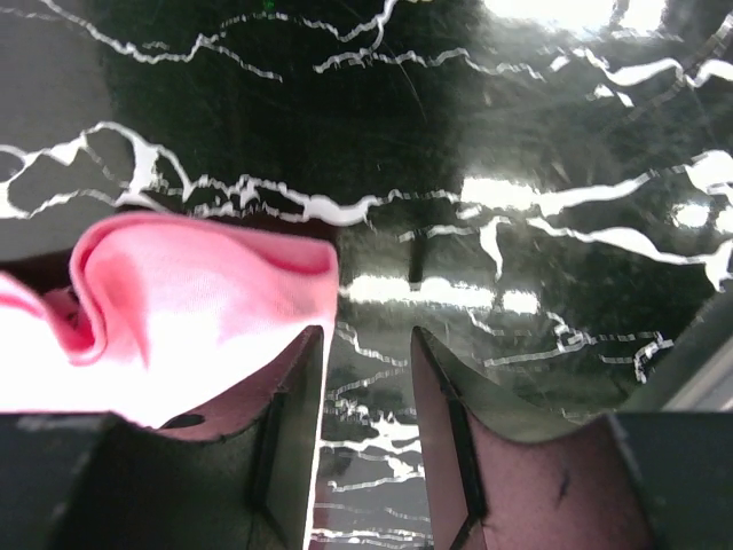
With respect to the fingers, the pink cloth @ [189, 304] is located on the left.
Looking down the gripper's axis, the fingertips are behind the pink cloth by 0.7 cm.
